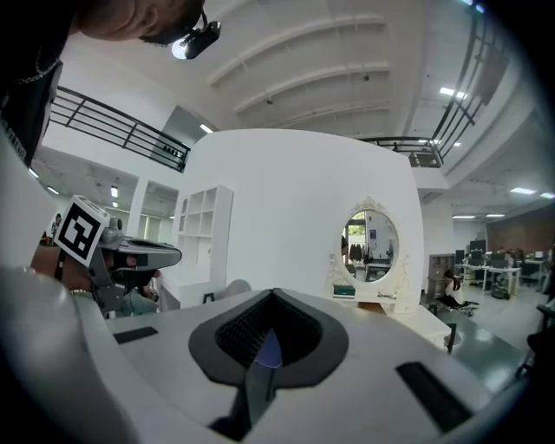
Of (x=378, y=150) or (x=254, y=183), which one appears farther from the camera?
(x=254, y=183)

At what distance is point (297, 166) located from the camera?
1.311 meters

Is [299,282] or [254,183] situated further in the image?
[254,183]

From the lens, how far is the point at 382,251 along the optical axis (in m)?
0.845

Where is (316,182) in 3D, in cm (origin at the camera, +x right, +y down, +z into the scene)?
(39.5, -39.7, 118.3)

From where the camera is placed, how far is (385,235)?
33.58 inches

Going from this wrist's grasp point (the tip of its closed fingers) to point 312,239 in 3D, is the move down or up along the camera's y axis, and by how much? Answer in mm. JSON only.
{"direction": "down", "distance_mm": 82}

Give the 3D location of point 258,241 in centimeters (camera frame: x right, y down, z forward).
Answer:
(-16.5, 18.2, 136.8)

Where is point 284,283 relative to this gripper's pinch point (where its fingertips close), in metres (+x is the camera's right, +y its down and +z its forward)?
(0.103, 0.496, 1.054)

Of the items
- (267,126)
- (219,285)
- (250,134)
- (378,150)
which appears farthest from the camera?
(267,126)

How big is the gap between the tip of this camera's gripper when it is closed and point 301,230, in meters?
1.099

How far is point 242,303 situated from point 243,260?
4.665 feet

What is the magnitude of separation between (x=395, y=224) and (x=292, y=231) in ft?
2.841

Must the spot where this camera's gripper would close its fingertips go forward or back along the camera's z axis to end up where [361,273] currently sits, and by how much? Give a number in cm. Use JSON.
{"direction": "forward", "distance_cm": 78.3}

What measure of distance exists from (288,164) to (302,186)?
0.330 metres

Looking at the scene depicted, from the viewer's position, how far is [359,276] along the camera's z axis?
35.09 inches

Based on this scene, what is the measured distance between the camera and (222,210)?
59.55 inches

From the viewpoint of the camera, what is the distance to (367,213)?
934 millimetres

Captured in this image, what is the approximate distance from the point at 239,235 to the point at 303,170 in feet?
3.297

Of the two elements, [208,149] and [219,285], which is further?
[208,149]

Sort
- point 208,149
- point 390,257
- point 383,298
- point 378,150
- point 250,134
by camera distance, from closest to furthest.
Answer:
point 383,298, point 390,257, point 378,150, point 250,134, point 208,149

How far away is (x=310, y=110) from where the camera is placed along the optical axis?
3.788 metres

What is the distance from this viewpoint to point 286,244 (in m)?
1.221

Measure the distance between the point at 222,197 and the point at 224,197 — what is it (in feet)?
0.101

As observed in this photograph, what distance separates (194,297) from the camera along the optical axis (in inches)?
43.53

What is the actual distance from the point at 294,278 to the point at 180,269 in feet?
5.722

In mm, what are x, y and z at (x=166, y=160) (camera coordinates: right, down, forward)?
(-2891, -1696, 2706)
